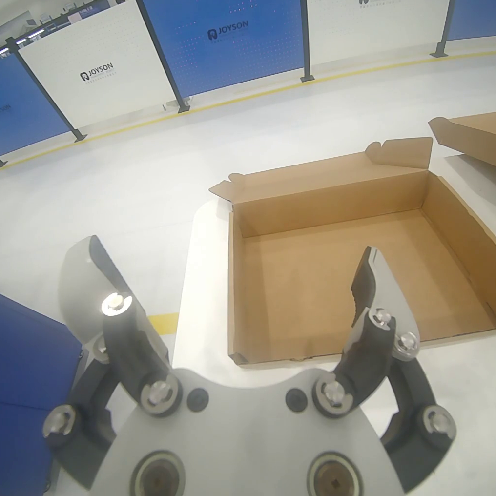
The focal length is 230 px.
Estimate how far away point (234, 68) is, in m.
2.527
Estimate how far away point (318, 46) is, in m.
2.392
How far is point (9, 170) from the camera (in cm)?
294.5
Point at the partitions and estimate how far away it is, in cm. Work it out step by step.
Location: (220, 38)
Edges: (159, 45), (300, 9)
Apparent size = sqrt((300 - 159)^2 + (45 - 9)^2) = 146 px
Real size ≈ 144.3 cm
Distance from the camera = focal length * real size / apparent size = 230 * 144.3 / 146 = 227.3 cm
